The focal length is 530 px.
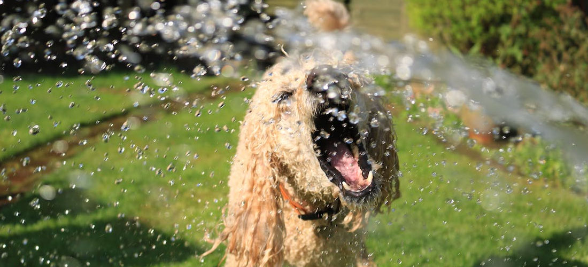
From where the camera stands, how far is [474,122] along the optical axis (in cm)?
625

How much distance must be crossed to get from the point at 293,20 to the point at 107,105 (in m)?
4.99

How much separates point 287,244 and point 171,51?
335 inches

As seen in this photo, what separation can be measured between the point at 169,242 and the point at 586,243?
3199mm

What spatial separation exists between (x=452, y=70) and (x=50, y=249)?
5.61m

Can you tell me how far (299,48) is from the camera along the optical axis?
7.38 metres

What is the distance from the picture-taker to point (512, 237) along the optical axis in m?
4.20

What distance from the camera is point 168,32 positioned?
724cm

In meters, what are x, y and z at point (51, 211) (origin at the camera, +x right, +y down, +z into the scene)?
(-1.85, 0.60, 4.05)

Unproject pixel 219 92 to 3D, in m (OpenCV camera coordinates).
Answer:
(-1.03, -0.58, 7.40)

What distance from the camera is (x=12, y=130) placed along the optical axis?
5.56m

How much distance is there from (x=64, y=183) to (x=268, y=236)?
8.95 ft

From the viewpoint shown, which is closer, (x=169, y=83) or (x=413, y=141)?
(x=413, y=141)

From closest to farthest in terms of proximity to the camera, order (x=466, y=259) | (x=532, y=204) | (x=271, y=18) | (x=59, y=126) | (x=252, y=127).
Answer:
(x=252, y=127)
(x=466, y=259)
(x=532, y=204)
(x=59, y=126)
(x=271, y=18)

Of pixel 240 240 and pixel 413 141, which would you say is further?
pixel 413 141

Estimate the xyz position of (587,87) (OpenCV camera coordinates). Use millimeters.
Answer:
(3189, -503, 5777)

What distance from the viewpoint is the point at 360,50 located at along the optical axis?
8227 millimetres

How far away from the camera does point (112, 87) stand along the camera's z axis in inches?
296

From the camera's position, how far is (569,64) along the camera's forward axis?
6051 millimetres

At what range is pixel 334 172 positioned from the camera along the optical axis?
241 cm

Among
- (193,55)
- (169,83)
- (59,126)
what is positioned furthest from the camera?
(193,55)

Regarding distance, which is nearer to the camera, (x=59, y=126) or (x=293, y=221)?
(x=293, y=221)

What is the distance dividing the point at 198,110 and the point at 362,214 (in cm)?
474
